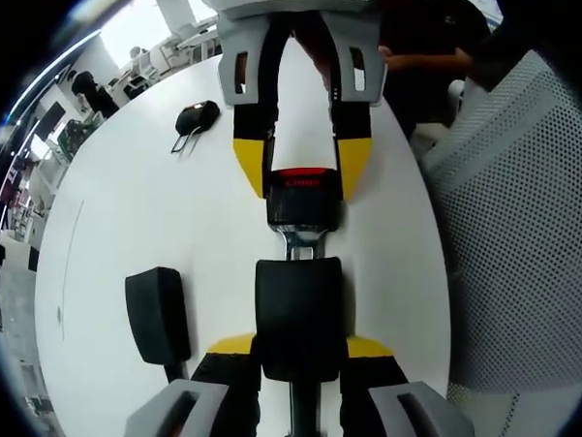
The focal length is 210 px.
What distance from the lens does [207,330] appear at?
0.428 ft

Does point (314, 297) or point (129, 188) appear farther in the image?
point (129, 188)

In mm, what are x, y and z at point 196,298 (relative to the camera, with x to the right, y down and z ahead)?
(-76, 62, 142)

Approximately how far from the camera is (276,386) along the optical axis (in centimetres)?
10.7

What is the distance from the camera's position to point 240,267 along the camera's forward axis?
14.8 centimetres

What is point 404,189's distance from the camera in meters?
0.155

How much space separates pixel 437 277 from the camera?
0.394ft

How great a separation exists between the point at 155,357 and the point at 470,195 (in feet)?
0.920

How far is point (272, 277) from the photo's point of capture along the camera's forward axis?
0.362 feet

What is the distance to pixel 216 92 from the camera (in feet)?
0.910

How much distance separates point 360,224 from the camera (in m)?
0.148

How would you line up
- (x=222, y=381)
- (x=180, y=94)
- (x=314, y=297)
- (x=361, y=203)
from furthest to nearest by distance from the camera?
(x=180, y=94)
(x=361, y=203)
(x=314, y=297)
(x=222, y=381)

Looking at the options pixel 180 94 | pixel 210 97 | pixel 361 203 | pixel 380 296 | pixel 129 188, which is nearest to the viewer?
pixel 380 296

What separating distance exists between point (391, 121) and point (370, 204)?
0.117 meters

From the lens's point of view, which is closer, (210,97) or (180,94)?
(210,97)

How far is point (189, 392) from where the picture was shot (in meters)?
0.043

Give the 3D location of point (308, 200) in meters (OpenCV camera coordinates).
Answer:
(0.011, -0.012, 0.136)

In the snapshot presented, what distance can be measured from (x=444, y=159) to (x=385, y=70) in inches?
4.12

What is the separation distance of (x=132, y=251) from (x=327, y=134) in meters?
0.241

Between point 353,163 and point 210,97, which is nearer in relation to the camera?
point 353,163

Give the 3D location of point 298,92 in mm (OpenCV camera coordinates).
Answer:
(9, -167, 234)

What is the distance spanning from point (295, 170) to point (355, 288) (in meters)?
0.092

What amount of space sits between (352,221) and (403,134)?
0.122m
